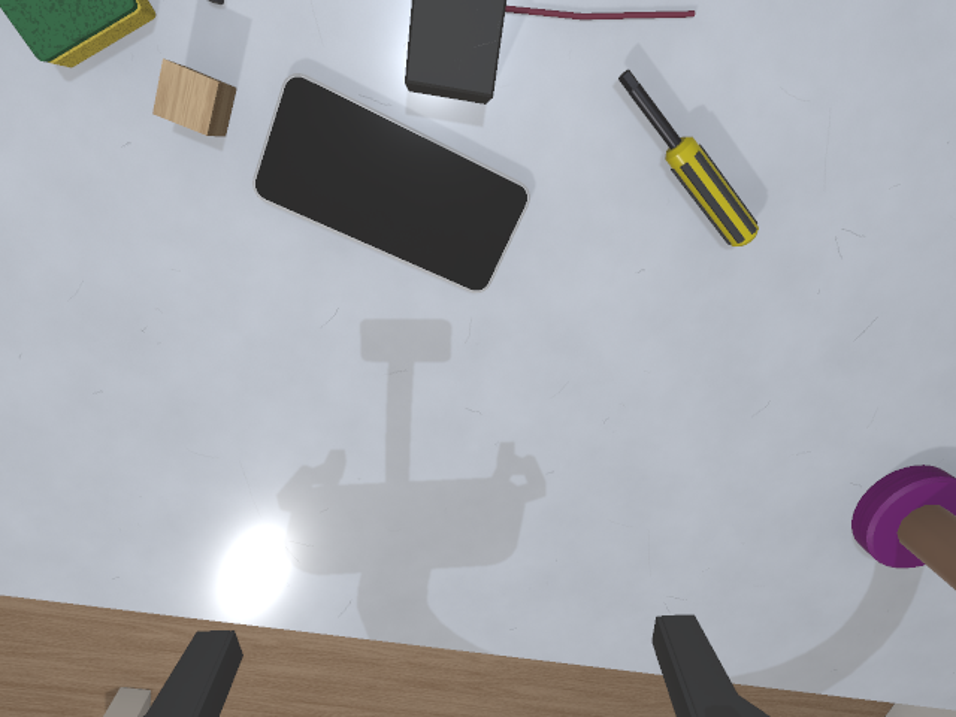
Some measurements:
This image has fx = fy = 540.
Q: What about the screwdriver near x=698, y=174, within 0.2 meters of the jaw tips?
A: Nope
Q: What about the cube near x=193, y=99, within 0.1 meters of the jaw tips?
A: Nope
Q: What about the spot at pixel x=511, y=142, within 0.14 meters of the jaw tips?
A: Nope
Q: What about the block near x=454, y=48, within 0.1 meters of the jaw tips?
A: Nope
Q: What about the phone, within 0.1 meters of the jaw tips?
A: Nope
Q: What about the spot at pixel x=414, y=380, within 0.6 meters of the jaw tips?
A: Yep
Q: alignment move for the spot at pixel x=466, y=211? Reply in plain English.
A: 0.004 meters to the right and 0.048 meters up in the end effector's frame.
